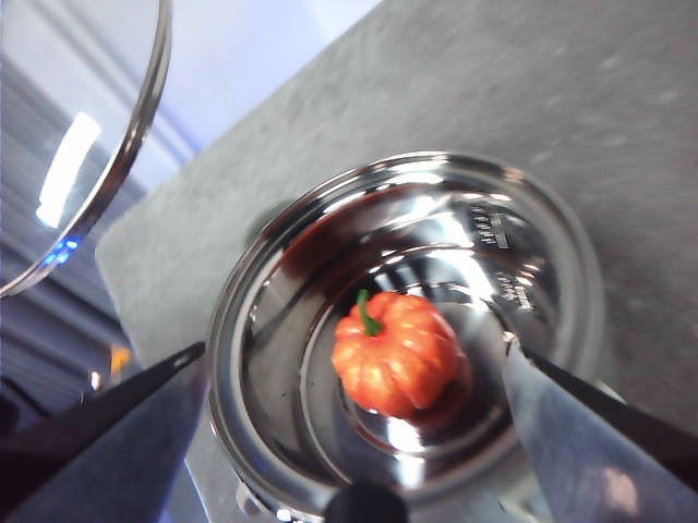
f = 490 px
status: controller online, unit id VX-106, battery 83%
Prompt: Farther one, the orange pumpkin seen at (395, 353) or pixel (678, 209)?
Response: pixel (678, 209)

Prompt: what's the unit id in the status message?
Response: VX-106

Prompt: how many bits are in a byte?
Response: eight bits

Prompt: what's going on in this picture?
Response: a gripper is reaching over a shiny metal pot on a grey surface, with a small orange pumpkin with a green stem inside it.

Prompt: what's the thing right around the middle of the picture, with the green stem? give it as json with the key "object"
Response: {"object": "small orange pumpkin"}

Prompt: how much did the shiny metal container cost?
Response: can't tell from the photo

